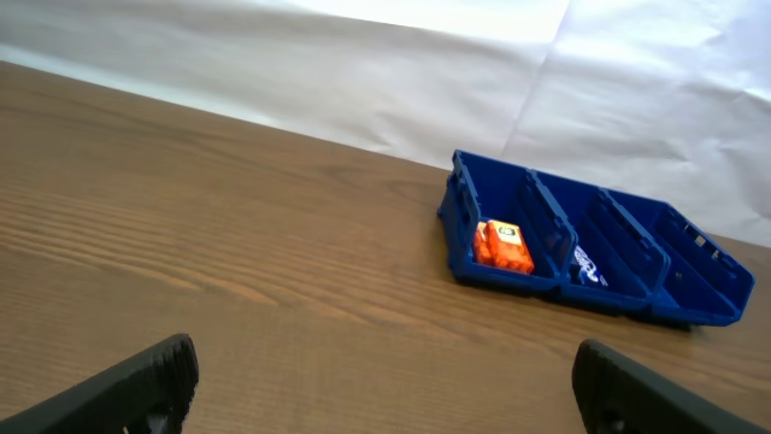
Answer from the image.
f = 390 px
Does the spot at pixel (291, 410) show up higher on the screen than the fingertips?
no
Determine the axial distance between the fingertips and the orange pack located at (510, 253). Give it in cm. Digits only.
26.1
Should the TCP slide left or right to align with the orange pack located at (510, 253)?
right
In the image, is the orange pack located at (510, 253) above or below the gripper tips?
above
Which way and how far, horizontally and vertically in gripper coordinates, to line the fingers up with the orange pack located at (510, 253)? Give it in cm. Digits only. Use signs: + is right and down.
11.3, 12.7
